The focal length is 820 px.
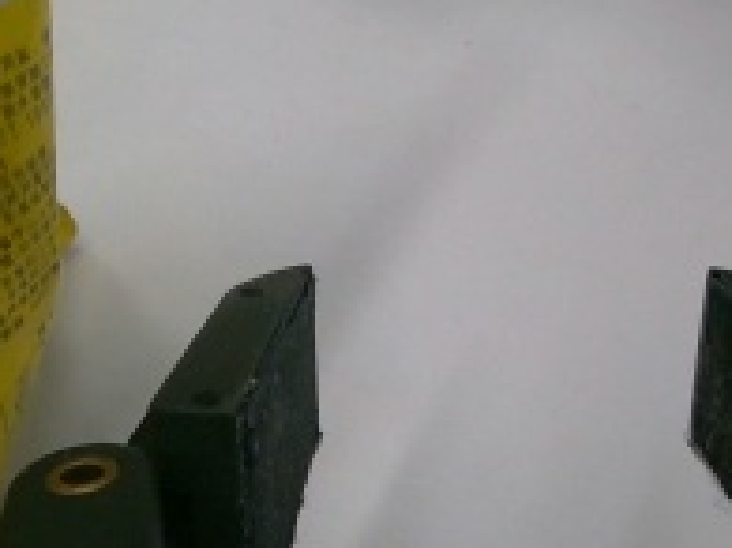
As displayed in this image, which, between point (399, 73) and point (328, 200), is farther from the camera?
point (399, 73)

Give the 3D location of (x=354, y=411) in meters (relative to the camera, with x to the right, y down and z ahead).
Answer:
(-0.002, 0.032, 0.187)

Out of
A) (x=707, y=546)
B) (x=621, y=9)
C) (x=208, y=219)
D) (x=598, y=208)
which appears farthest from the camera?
(x=621, y=9)

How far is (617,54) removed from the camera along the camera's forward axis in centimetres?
26.8

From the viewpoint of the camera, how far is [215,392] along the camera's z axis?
78 millimetres

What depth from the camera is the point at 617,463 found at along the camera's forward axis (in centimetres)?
19.0

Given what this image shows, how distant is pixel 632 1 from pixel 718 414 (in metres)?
0.224

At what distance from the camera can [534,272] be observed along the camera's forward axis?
0.216 metres

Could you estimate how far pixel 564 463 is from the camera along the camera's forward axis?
18.8cm

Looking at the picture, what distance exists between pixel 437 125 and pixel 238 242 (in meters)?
0.070

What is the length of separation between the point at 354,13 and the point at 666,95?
103 millimetres

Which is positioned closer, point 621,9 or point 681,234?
point 681,234

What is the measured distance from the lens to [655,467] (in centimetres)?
19.1

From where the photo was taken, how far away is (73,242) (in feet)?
0.649

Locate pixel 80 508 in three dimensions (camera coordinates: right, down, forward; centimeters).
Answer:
(-2.3, 1.9, 6.8)

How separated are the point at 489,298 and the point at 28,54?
13.2 centimetres

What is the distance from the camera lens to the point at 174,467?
0.248ft

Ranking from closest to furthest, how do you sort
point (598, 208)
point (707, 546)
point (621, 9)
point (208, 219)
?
1. point (707, 546)
2. point (208, 219)
3. point (598, 208)
4. point (621, 9)

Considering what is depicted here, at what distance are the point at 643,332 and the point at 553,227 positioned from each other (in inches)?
1.51

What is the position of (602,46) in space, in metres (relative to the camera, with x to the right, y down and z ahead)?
(0.079, -0.075, 0.269)

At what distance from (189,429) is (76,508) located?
0.038ft

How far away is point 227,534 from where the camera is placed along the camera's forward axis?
76mm
